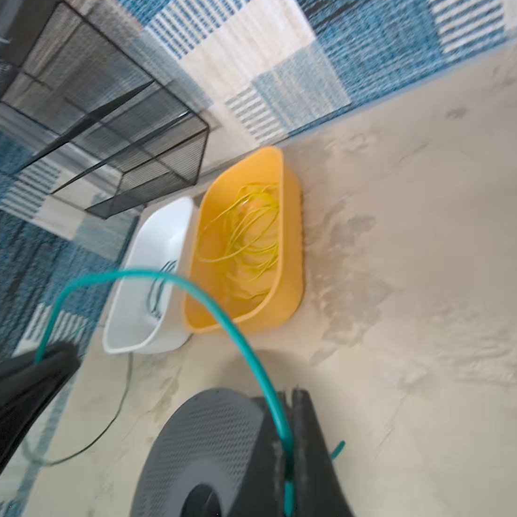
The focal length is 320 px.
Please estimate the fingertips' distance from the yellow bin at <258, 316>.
Roughly 0.248 m.
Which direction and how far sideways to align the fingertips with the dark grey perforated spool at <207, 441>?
Best guess: 0.073 m left.
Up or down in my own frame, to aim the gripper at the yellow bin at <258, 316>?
Shift down.
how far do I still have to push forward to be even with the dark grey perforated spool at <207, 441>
About 0.121 m along the axis.
